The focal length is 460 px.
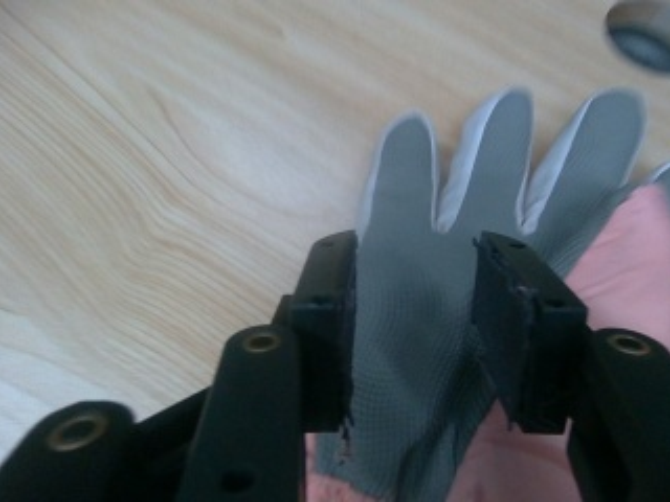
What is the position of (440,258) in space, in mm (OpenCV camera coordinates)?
(29, 2, 121)

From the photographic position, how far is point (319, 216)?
175 mm

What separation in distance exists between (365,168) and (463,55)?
0.07m

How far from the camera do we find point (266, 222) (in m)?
0.17

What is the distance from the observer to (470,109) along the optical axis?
18.9cm

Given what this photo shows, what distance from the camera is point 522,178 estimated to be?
5.84 inches

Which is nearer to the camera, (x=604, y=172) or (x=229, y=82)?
(x=604, y=172)

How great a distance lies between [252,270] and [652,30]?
0.705 feet

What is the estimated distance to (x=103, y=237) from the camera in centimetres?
17.5

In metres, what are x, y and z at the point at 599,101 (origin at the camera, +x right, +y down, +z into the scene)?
(0.093, -0.052, 0.151)

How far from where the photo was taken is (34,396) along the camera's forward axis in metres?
0.16

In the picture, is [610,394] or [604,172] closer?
[610,394]

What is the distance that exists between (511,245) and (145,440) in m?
0.07

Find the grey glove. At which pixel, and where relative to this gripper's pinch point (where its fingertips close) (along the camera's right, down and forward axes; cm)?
[421,314], offset (0.3, 0.9, -0.4)

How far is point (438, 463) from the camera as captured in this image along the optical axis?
0.303 feet

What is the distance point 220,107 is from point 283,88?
1.08 inches

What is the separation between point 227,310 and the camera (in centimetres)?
16.3

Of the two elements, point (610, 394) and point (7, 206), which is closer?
point (610, 394)
